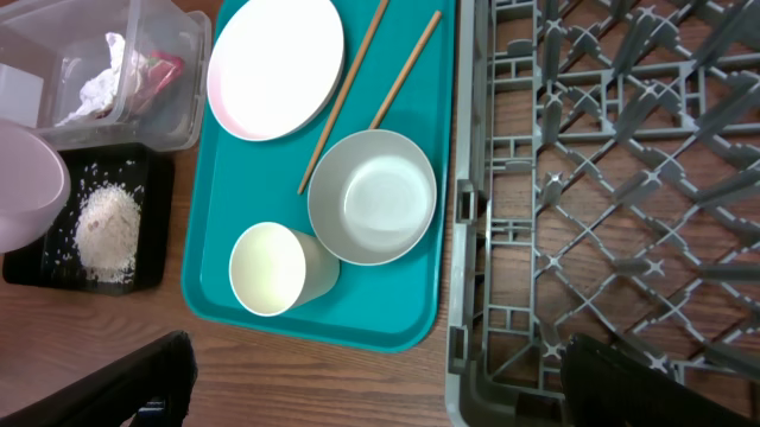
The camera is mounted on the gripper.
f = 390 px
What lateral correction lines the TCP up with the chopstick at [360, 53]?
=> 0.020 m to the left or so.
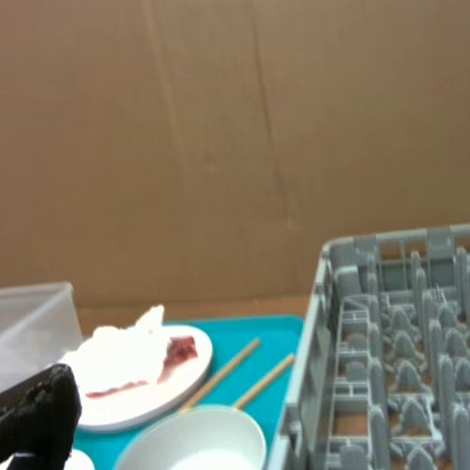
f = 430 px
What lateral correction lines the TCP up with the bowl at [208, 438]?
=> 0.064 m to the left or so.
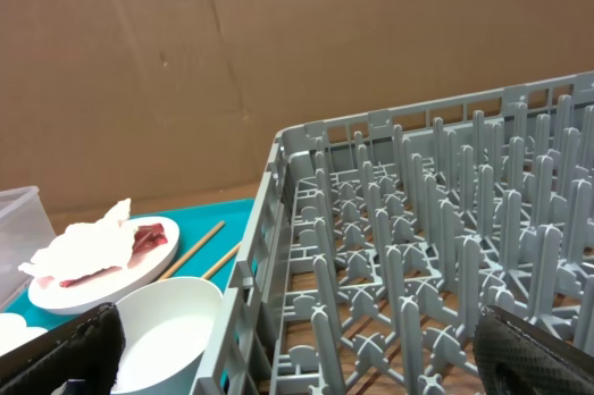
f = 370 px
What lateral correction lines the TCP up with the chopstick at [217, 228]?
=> 0.112 m to the left or so.
